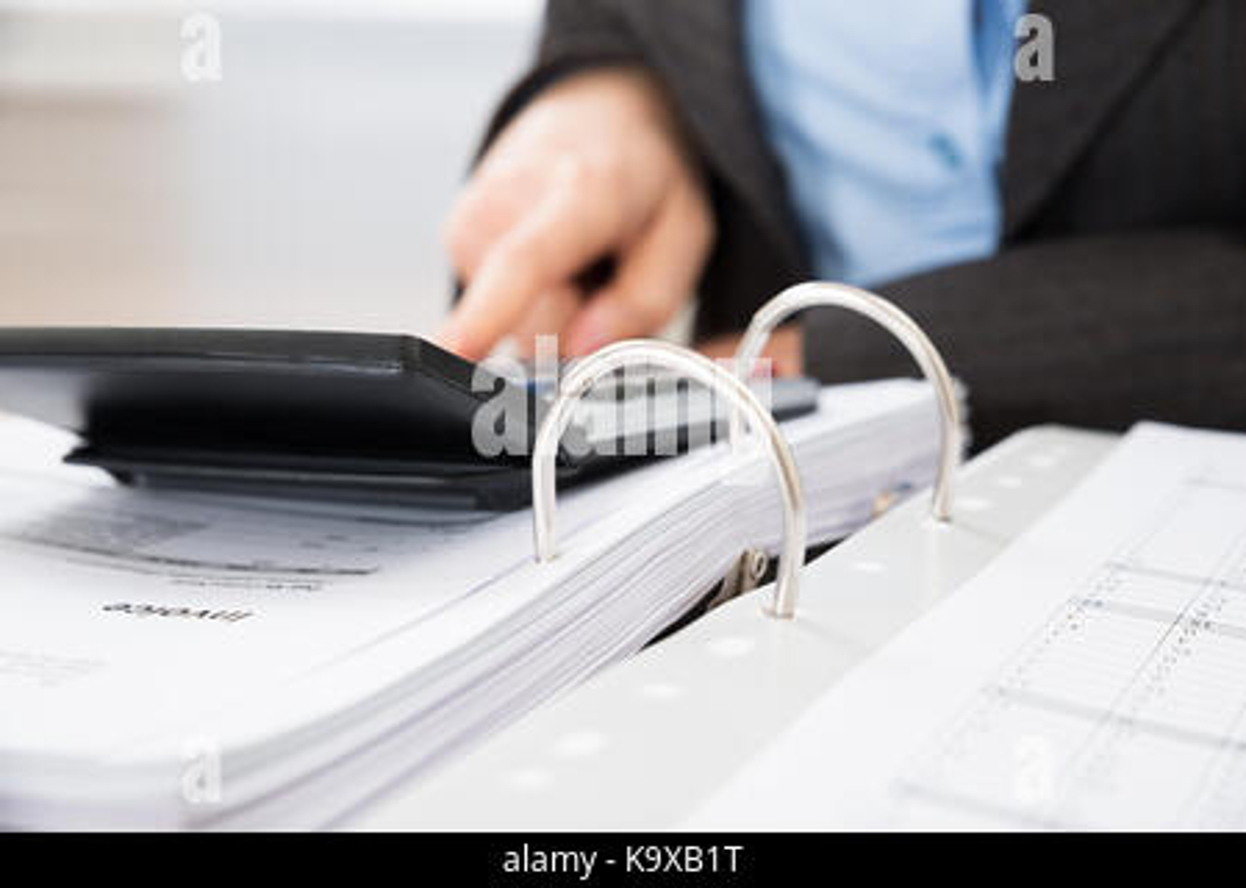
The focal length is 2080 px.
What depth would a depth sensor at the camera report for the metal binder ring located at (706, 378)?
16.5 inches
Planning a pinch grasp on the metal binder ring located at (706, 378): how wide is it?
2.2 inches
